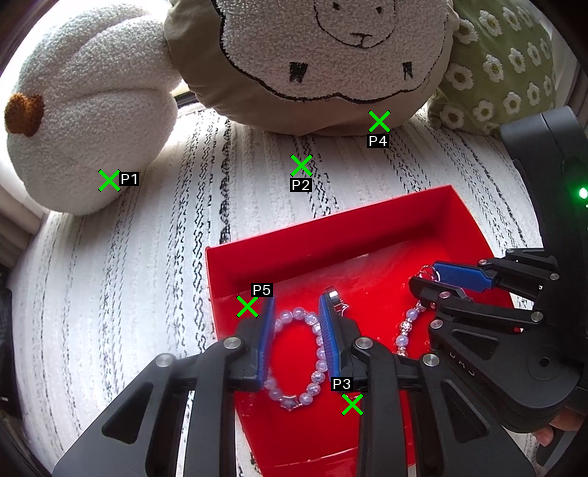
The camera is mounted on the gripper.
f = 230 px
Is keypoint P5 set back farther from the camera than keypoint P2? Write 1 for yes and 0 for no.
0
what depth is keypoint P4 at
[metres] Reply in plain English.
It's about 0.231 meters away.
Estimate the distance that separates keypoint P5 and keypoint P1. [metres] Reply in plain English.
I get 0.229 meters.
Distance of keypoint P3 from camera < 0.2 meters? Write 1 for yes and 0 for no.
1
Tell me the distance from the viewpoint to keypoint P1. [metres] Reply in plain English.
Approximately 0.200 meters.
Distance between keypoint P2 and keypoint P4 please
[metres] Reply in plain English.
Roughly 0.113 meters in a straight line.
